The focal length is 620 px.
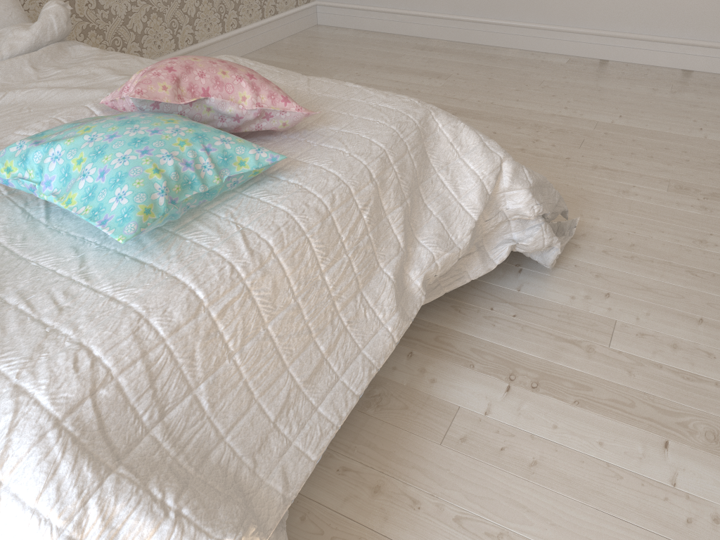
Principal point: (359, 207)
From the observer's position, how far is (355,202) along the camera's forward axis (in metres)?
1.20

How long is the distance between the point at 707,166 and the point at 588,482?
1.58m

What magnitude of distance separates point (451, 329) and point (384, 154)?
1.67ft

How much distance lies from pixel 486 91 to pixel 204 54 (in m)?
1.51

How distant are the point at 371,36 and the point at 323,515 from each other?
3.30 meters

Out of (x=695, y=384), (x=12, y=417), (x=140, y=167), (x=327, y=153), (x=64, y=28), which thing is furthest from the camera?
(x=64, y=28)

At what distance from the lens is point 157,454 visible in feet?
2.54

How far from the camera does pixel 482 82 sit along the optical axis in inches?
124

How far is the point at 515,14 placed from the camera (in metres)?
3.61

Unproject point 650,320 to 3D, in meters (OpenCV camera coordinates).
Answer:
(0.73, 0.29, 1.56)

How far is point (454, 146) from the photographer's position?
4.91 ft

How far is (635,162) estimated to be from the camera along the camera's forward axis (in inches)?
92.4

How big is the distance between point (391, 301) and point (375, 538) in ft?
1.36

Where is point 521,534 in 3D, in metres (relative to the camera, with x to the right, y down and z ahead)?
(0.28, 0.57, 1.08)

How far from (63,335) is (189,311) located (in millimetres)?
161

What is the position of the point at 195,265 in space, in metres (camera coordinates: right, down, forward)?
(-0.25, 0.09, 0.93)

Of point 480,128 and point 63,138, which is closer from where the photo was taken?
point 63,138

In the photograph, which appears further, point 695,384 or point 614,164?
point 614,164

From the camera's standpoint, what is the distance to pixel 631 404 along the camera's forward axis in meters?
1.33

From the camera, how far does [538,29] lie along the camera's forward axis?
11.7 feet

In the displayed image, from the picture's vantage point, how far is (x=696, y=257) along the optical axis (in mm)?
1800

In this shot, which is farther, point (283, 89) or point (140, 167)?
point (283, 89)

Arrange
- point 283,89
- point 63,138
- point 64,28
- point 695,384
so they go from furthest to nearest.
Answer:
point 64,28, point 283,89, point 695,384, point 63,138
